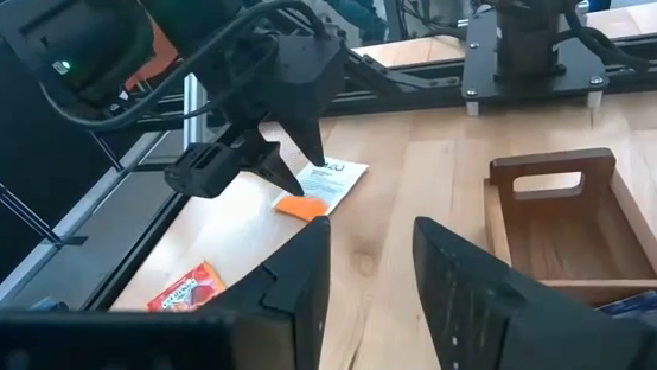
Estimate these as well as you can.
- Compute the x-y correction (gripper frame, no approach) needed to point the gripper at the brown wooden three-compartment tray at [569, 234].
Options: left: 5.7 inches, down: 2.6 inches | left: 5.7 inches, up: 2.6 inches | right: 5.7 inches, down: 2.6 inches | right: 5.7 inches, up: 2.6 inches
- right: 5.7 inches, down: 2.6 inches
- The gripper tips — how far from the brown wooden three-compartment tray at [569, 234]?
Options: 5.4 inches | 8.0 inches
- 8.0 inches
